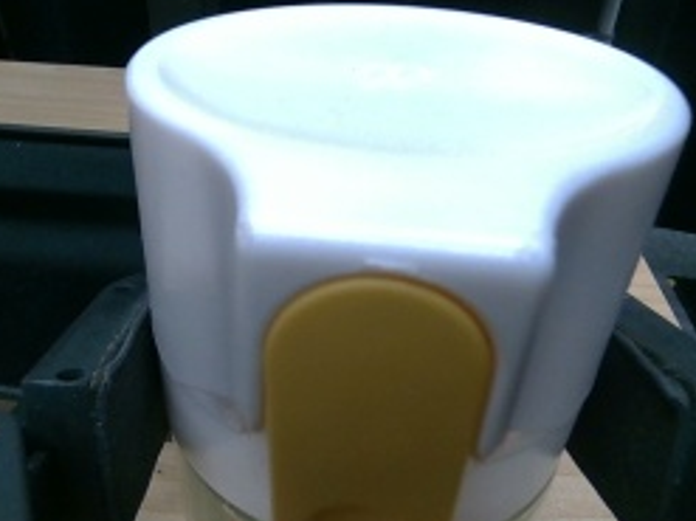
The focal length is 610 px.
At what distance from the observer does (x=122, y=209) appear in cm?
21.7

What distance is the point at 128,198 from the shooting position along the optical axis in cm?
22.2

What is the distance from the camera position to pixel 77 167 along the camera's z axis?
24.1 centimetres

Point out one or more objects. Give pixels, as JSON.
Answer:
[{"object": "spice jar", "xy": [387, 342]}]

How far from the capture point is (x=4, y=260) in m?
0.188

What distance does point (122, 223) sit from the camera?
0.689ft

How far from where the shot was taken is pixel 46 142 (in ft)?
0.837

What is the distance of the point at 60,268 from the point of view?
0.611 ft

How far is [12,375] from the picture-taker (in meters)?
0.146
